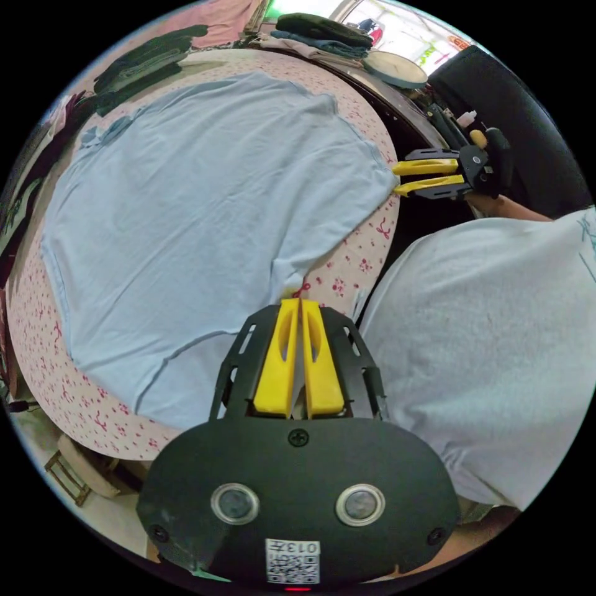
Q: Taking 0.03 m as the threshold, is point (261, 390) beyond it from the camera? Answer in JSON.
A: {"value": true}
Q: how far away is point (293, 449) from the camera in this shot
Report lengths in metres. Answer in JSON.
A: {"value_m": 0.042}
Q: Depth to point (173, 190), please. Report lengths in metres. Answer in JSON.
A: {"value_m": 0.151}
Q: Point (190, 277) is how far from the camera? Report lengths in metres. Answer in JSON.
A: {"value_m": 0.159}
